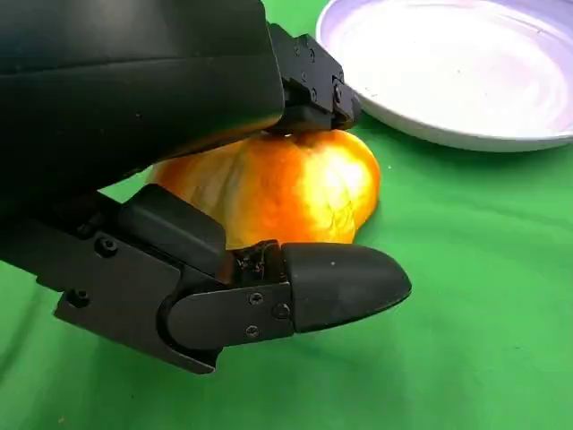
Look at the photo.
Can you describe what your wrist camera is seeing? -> Black gripper fingers are around a shiny orange-yellow object on a bright green surface, with a pale, lilac-rimmed plate or shallow bowl at the top right.
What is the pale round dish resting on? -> The pale dish is resting on a green surface that looks like cloth.
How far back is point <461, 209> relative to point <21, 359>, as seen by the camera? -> About 37 millimetres
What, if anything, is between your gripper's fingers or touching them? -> A rounded, shiny orange-yellow object is between my gripper's fingers, though I can't tell if they are touching it.
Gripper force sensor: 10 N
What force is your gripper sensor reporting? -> 10 N
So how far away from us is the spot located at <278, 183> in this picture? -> About 125 millimetres
